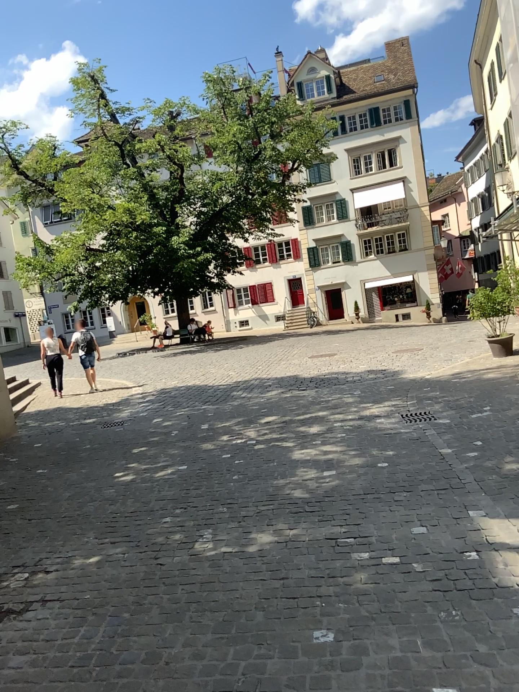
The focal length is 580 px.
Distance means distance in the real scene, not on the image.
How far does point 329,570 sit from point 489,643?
98 cm

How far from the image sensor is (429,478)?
14.8 ft

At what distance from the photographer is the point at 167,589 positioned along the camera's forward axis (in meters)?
3.18

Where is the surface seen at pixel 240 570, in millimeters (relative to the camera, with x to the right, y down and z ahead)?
(-114, 1299, 3307)

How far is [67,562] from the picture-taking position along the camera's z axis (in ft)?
12.2

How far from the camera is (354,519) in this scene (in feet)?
12.8

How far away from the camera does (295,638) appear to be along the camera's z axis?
102 inches

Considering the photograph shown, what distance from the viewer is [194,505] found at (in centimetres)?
455

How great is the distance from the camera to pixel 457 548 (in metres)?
3.27

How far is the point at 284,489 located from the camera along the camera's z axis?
4.69 meters

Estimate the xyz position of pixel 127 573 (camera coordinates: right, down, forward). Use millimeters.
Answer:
(-801, 1375, 3459)

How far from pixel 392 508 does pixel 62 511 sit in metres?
2.67

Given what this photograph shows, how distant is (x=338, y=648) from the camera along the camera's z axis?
97.4 inches

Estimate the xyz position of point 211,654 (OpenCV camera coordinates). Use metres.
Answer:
(-0.22, 1.37, 2.55)
